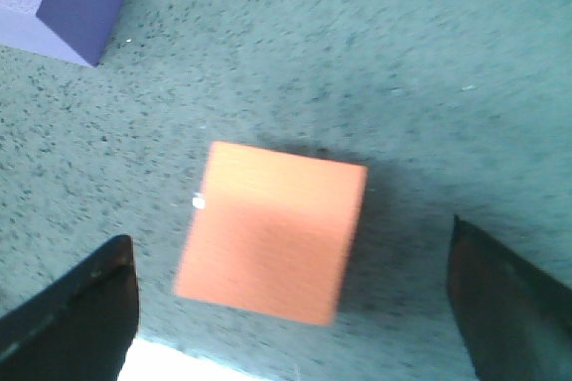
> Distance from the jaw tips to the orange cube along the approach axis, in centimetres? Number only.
5.4
